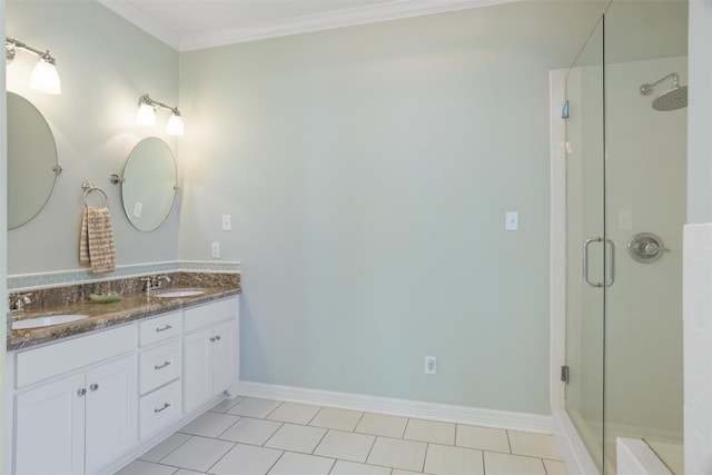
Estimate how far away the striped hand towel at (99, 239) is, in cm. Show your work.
Edges: (97, 207), (97, 274)
True size ≈ 38.7 cm
Apparent size = 274 − 207 = 67 px
Focal length ≈ 380 px
Depth = focal length × true size / apparent size = 380 × 38.7 / 67 = 219.5 cm
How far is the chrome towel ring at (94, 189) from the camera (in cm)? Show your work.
Edges: (81, 197), (107, 197)
True size ≈ 15.1 cm
Apparent size = 107 − 81 = 26 px
Depth = focal length × true size / apparent size = 380 × 15.1 / 26 = 220.7 cm
